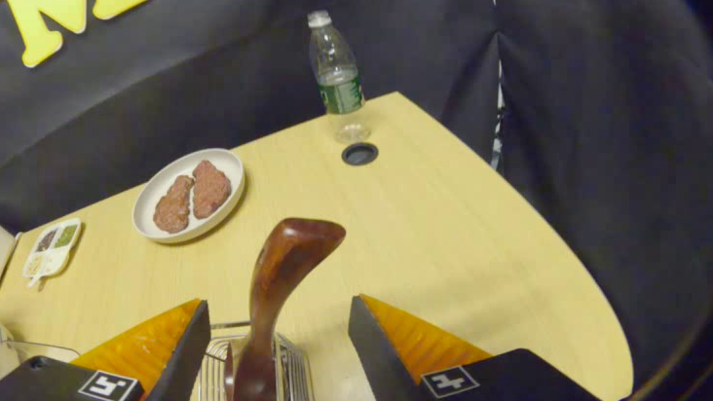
Compare the depth of point (246, 248) and point (483, 292); which is closer to the camera?

point (483, 292)

Of the two, point (290, 30) and point (218, 11), which is closest to the camera?

point (218, 11)

camera to point (82, 22) distance pls
Round it.

about 13 in

Say whether point (119, 84) is located less than 40 in from the camera that shot this. True or false?

true

I'd like to know the distance between point (246, 248) and point (386, 127). Round it.

about 12 in

